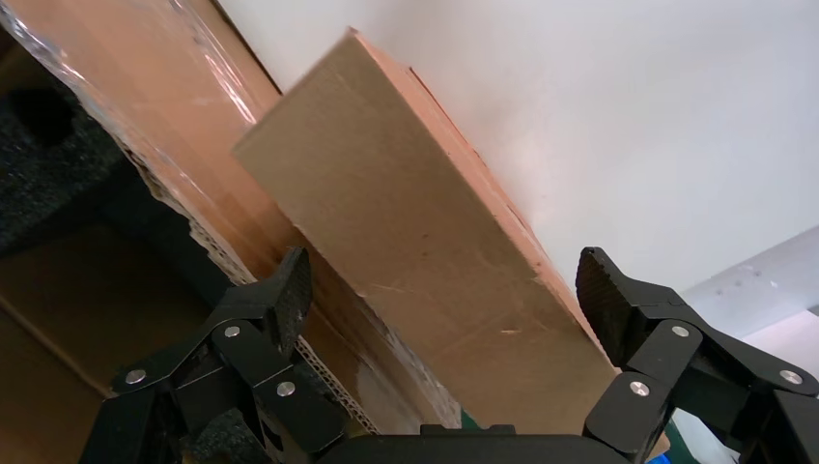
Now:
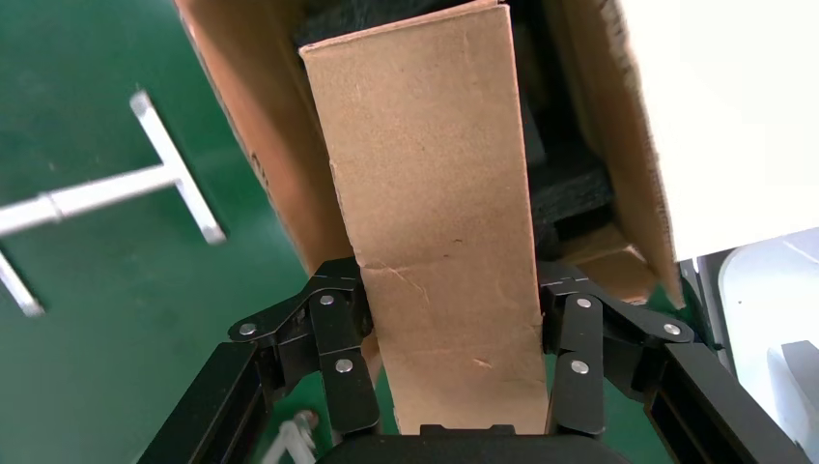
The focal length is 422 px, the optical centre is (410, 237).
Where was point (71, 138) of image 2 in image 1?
out of view
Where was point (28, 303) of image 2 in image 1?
out of view
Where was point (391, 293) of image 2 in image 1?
moved
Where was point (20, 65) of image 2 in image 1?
out of view
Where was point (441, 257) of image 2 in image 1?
moved
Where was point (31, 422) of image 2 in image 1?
out of view
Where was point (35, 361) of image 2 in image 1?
out of view
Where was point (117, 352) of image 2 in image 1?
out of view
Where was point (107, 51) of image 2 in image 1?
out of view
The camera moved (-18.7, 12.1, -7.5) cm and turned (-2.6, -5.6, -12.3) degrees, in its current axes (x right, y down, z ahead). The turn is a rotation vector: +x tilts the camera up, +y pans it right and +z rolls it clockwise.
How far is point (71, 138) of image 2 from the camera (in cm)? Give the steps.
Match in image 1: out of view, so can't triangulate
Depth by eye ≈ 119.5 cm
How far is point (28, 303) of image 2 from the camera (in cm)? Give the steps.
Match in image 1: out of view, so can't triangulate
Depth by eye ≈ 152.0 cm
